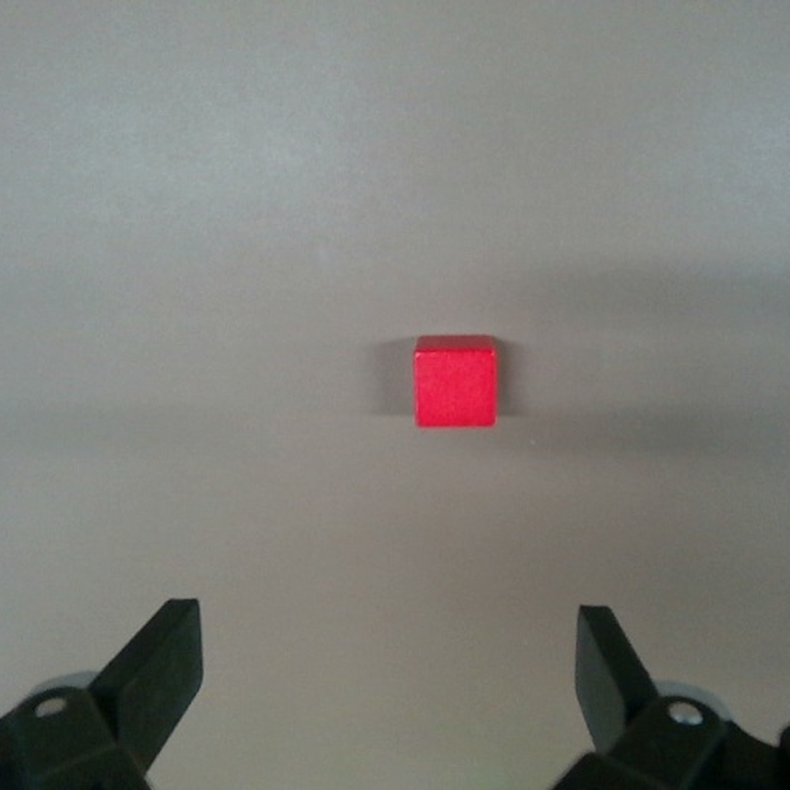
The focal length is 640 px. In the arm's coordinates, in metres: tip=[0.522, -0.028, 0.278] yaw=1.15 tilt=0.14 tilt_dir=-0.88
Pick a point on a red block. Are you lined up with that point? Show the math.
Red block: pixel (455, 366)
Spot straight below the gripper: (436, 421)
Error right in the image ≈ 0.012 m
Error up in the image ≈ 0.034 m
Image right, in the arm's axes = (cos(yaw), sin(yaw)) = (cos(1.15), sin(1.15)) = (0.408, 0.913)
Image up, in the arm's axes = (-sin(yaw), cos(yaw)) = (-0.913, 0.408)
Move = error right × image right + error up × image up = 0.012 × (0.408, 0.913) + 0.034 × (-0.913, 0.408) = (-0.026, 0.025) m
New position = tip + move = (0.522, -0.028) + (-0.026, 0.025) = (0.496, -0.003) m
Distance to move = √((-0.026)² + 0.025²) = 0.036 m
Lined up (within 0.02 m)? 0.036 ≥ 0.02, so no
